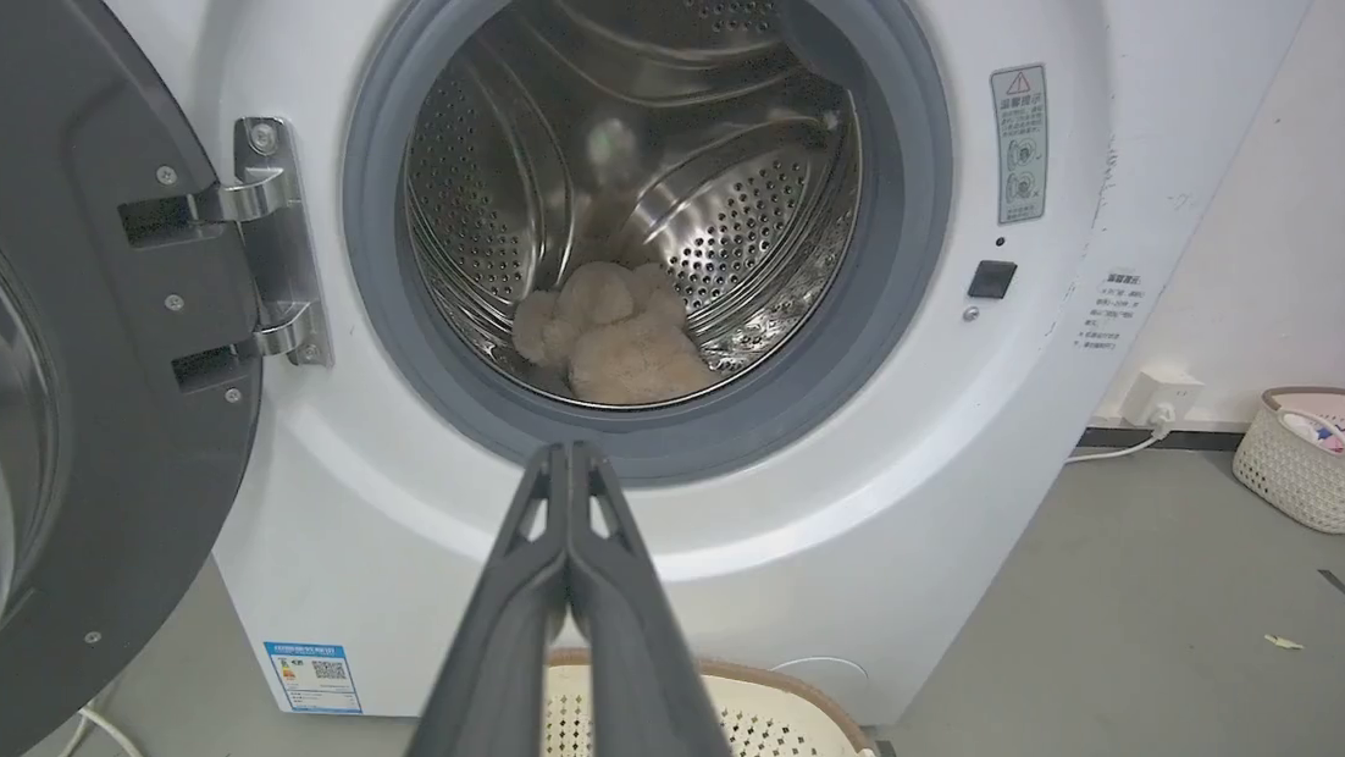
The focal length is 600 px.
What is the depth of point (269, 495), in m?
0.414
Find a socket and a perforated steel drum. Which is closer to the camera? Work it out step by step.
Socket: at (1164, 386), depth ≈ 96.3 cm
Perforated steel drum: at (634, 138), depth ≈ 64.1 cm
Compare the depths: 64.1 < 96.3
Answer: perforated steel drum
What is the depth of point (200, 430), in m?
0.311
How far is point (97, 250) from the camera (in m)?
0.248
